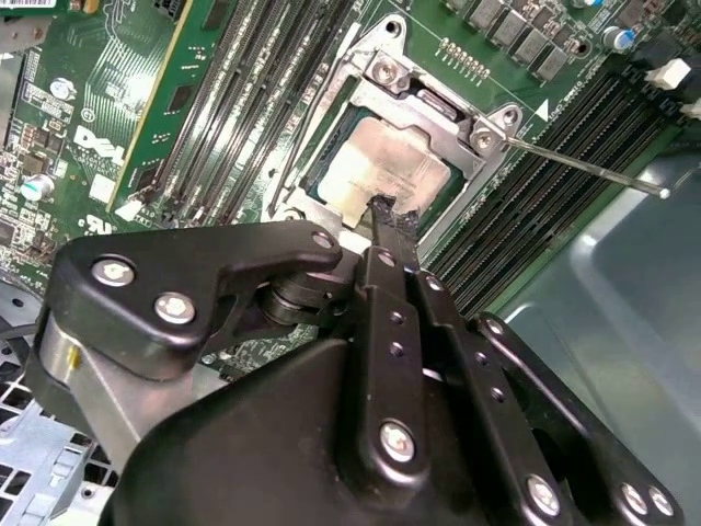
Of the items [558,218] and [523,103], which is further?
[558,218]

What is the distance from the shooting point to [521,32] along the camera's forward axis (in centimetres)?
14.9

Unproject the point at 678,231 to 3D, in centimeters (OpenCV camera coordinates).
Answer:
(12.2, -1.1, 15.9)

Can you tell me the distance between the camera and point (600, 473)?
0.268 ft

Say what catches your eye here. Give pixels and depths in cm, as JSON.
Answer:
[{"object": "thin lever rod", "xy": [581, 163], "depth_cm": 13.0}, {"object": "cover", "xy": [433, 109], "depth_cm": 16.1}]

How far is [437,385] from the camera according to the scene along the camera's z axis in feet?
0.30

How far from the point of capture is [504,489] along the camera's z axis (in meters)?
0.07

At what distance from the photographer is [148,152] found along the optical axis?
0.497ft

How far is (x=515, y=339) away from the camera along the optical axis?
0.12 m

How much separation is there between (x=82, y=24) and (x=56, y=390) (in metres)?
0.14

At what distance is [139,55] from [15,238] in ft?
0.35

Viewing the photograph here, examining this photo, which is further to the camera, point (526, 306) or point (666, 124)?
point (526, 306)

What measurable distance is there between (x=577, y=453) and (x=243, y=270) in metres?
0.08

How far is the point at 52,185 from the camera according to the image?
18.2cm

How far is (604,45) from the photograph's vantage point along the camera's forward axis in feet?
0.51

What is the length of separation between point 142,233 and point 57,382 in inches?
1.19

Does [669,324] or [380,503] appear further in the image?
[669,324]

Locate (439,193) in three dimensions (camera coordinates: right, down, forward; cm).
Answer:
(3.8, -2.8, 18.1)
